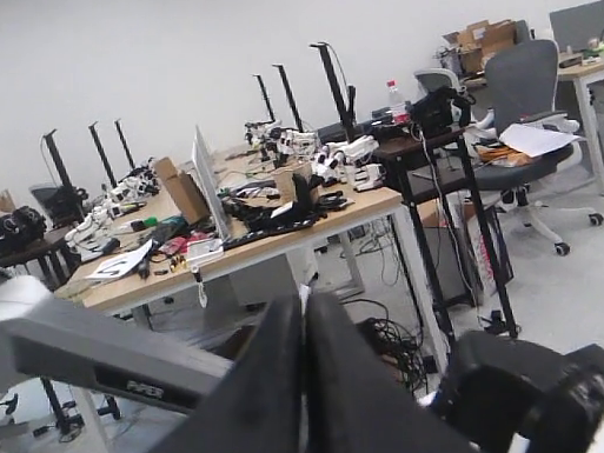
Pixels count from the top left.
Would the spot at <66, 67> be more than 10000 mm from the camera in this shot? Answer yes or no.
no

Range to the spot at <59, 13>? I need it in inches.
166.6 in

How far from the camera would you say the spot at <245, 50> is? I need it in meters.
4.336 m

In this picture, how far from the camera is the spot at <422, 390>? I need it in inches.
81.8 in

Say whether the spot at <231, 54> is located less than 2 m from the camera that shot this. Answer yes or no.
no

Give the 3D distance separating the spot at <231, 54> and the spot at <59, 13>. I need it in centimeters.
130.7 cm

